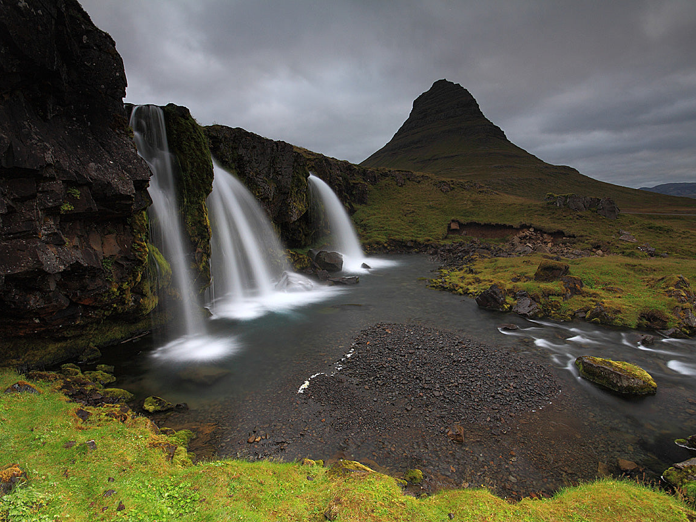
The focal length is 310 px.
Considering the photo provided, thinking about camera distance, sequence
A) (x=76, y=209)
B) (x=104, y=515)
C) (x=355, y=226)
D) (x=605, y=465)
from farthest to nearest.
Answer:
(x=355, y=226) > (x=76, y=209) > (x=605, y=465) > (x=104, y=515)

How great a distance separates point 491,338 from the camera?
17792 millimetres

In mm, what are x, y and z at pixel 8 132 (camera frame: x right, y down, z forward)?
(-11491, -4373, 11044)

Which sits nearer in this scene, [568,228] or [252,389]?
[252,389]

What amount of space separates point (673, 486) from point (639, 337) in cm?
1293

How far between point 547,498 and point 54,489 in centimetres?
1079

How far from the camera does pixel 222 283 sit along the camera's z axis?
27723 mm

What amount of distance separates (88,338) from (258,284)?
14636 mm

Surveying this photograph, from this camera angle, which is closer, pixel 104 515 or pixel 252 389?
pixel 104 515

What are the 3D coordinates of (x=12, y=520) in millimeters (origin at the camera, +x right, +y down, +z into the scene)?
(-5322, 4120, 5175)

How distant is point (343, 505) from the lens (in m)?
6.10

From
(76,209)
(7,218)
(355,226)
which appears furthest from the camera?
(355,226)

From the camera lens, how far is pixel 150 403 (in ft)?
38.2

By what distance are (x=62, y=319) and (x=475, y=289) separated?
27.2 metres

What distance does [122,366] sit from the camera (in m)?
14.8

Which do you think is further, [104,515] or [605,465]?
[605,465]

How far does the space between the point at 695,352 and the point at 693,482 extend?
13.3 m

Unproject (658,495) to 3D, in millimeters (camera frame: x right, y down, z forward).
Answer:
(6994, 5265, 6702)

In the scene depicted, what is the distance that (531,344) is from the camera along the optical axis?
17.0 metres

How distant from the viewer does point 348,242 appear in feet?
173

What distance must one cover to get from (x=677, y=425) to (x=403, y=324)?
1287 centimetres

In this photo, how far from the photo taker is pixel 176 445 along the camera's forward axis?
9479 mm

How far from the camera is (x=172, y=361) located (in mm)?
15592
